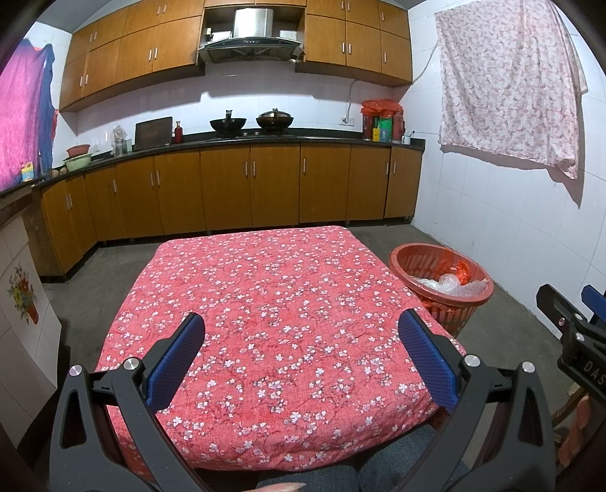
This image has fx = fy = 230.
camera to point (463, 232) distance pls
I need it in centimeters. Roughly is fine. Maybe 150 cm.
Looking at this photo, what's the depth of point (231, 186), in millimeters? That's 1661 mm.
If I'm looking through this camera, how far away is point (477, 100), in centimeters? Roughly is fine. That's 105 cm.
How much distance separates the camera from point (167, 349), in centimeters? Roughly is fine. Looks like 7 cm.
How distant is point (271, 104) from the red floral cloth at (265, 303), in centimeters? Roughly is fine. That's roughly 212 cm.
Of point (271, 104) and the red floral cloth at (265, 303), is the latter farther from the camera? No
